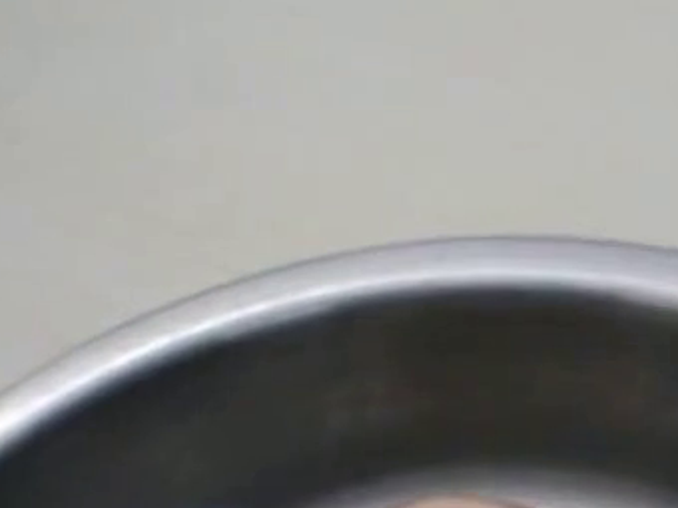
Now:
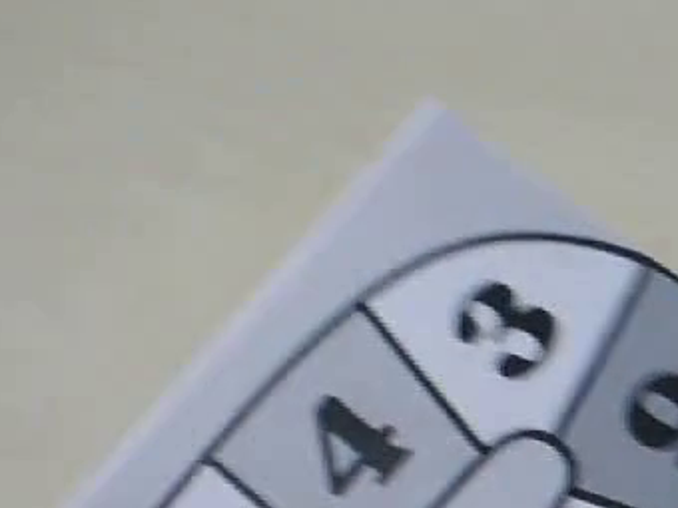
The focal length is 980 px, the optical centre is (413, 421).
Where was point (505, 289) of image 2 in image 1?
out of view
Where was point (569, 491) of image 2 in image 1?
out of view
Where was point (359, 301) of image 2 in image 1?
out of view
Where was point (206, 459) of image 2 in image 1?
out of view
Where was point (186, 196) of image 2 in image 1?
out of view
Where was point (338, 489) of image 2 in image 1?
out of view
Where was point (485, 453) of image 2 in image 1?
out of view
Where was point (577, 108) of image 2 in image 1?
out of view
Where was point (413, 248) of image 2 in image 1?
out of view
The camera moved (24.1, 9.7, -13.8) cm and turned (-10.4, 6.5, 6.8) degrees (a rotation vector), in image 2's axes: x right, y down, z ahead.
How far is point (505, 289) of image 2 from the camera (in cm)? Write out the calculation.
Match in image 1: out of view, so can't triangulate
Estimated depth: about 22.7 cm
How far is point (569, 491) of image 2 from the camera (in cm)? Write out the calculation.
Match in image 1: out of view, so can't triangulate
Estimated depth: about 21.1 cm
